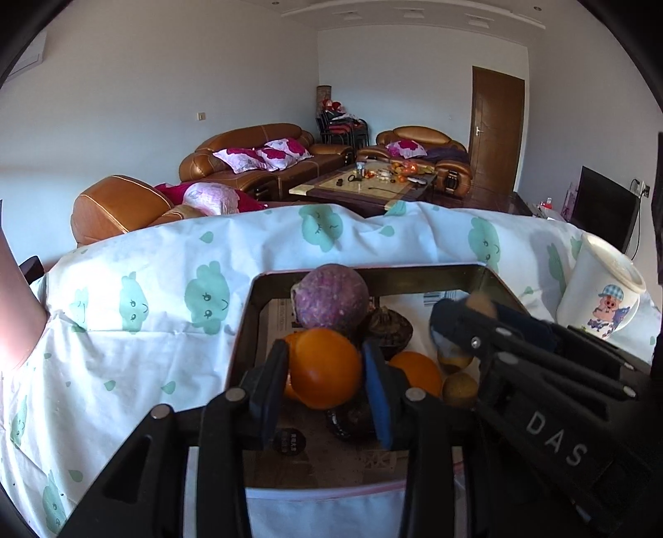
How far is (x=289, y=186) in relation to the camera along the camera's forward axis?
2.246 m

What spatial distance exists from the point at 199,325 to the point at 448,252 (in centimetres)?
24.1

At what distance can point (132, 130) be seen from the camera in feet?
4.791

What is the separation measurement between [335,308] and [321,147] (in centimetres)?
356.0

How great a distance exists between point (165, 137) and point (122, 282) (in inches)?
98.94

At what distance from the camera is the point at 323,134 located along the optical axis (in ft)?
11.801

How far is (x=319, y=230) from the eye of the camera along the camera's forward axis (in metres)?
0.222

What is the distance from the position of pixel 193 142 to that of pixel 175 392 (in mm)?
2800

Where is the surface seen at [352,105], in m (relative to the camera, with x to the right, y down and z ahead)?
(0.480, -3.032, 3.543)

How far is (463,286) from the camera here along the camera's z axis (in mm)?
213

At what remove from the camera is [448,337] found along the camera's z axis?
0.358 ft

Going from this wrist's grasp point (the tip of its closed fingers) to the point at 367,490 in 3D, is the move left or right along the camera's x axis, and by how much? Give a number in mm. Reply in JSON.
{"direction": "right", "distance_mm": 17}

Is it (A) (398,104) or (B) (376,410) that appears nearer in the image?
(B) (376,410)

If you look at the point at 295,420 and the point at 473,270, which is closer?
the point at 295,420

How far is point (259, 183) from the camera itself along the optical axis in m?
1.922

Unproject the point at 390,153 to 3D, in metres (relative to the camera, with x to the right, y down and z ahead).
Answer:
(0.906, -1.757, 3.027)

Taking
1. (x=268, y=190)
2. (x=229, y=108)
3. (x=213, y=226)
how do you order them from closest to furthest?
(x=213, y=226) < (x=268, y=190) < (x=229, y=108)

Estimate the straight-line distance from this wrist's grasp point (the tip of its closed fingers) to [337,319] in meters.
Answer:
0.028

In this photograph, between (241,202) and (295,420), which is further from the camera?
(241,202)

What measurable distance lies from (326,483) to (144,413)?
0.137 meters

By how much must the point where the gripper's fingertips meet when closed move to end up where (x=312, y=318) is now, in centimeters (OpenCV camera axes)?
(-0.7, -1.3, 2.7)

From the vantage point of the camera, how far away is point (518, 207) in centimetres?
289.2

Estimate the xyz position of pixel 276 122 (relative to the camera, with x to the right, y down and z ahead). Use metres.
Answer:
(-0.670, -2.278, 3.025)

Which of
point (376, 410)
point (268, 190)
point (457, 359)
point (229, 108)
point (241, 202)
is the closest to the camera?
point (376, 410)

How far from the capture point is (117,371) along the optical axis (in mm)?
158

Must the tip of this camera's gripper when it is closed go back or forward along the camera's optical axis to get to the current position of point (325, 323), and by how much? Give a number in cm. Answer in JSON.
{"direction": "forward", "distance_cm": 2.4}

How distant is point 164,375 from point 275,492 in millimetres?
140
